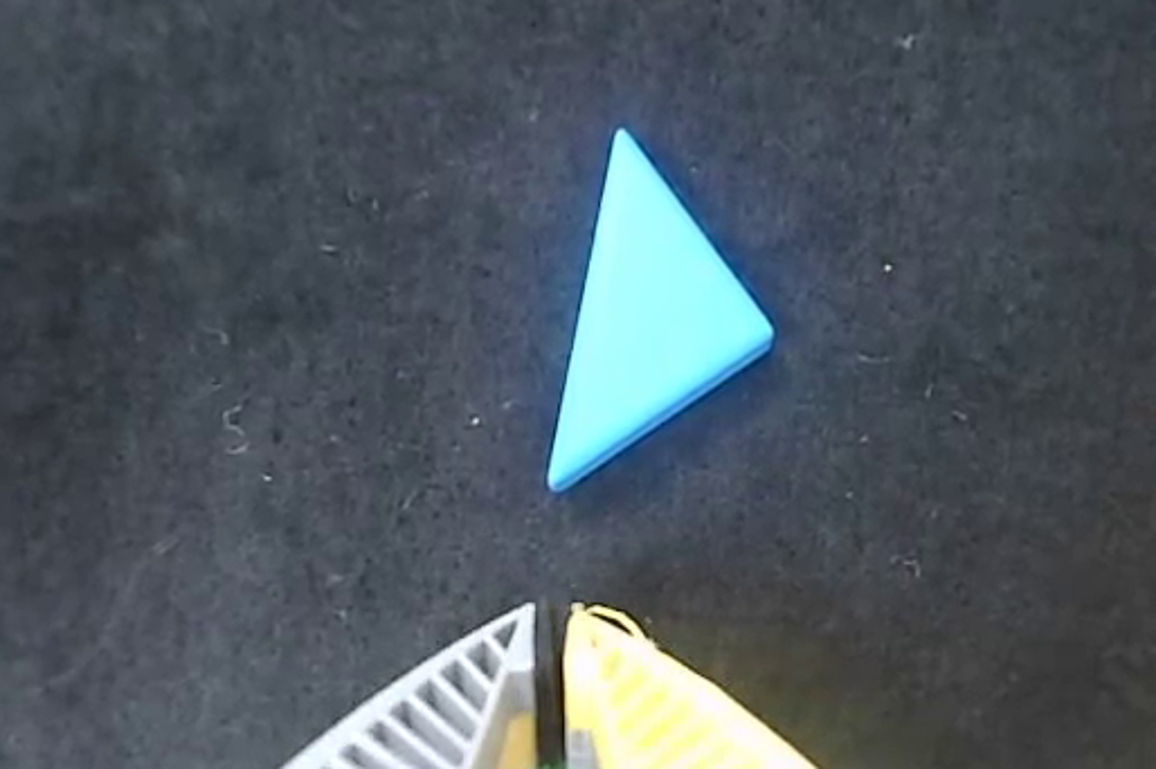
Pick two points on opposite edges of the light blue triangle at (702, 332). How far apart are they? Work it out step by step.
True size: about 2.4 cm
Endpoints: (579, 308), (771, 346)
Size in pixels = sqrt((771 - 579)^2 + (346 - 308)^2) = 196 px
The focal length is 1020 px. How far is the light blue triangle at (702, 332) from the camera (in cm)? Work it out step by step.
Distance from the camera = focal length * true size / size in pixels = 1020 * 2.4 / 196 = 12.5 cm
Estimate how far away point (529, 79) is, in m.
0.14
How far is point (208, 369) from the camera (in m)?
0.14
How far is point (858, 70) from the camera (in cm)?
13.5
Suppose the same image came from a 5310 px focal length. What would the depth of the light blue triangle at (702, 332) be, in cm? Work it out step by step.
Distance from the camera = focal length * true size / size in pixels = 5310 * 2.4 / 196 = 65.0 cm
